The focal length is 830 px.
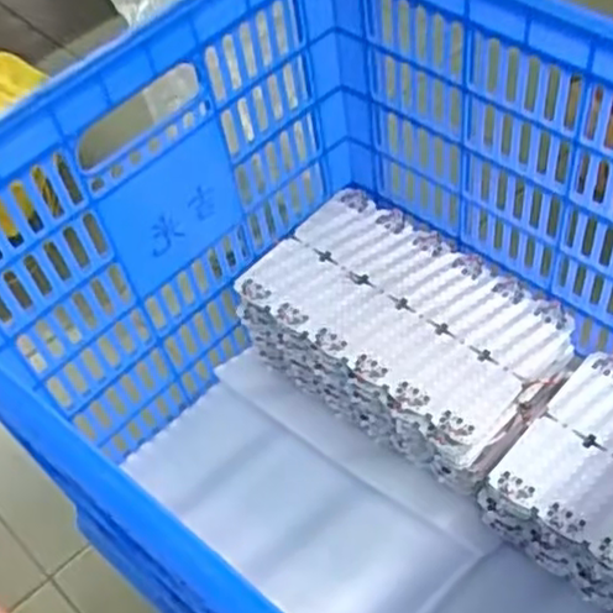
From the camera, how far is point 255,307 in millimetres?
877

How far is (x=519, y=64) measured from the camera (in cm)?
68.3

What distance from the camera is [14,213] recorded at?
26.17 inches

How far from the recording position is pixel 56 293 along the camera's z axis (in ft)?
2.409

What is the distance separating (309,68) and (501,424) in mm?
389

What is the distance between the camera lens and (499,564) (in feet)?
2.451

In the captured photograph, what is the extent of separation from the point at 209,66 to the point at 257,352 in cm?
32.2

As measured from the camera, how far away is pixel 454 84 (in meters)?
0.756

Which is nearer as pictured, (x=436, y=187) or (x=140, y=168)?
(x=140, y=168)

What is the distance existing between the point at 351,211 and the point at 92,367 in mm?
328

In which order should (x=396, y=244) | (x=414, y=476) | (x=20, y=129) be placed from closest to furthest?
1. (x=20, y=129)
2. (x=414, y=476)
3. (x=396, y=244)

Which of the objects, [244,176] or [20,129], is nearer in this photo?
[20,129]

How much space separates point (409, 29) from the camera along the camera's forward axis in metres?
0.762

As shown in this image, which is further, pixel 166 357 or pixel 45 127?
pixel 166 357

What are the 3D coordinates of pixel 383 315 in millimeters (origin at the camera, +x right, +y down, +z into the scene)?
(80, 12, 838)

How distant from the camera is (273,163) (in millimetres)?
868

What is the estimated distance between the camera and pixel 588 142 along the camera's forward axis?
67.3 centimetres

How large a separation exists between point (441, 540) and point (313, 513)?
145 millimetres

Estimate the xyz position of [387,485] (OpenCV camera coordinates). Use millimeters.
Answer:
(84, 185, 826)

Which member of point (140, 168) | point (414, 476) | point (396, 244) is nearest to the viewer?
point (140, 168)

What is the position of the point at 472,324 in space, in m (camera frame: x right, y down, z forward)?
(0.167, 0.020, 0.817)

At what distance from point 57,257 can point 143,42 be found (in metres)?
0.186

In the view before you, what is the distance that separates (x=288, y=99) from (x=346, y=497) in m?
0.401
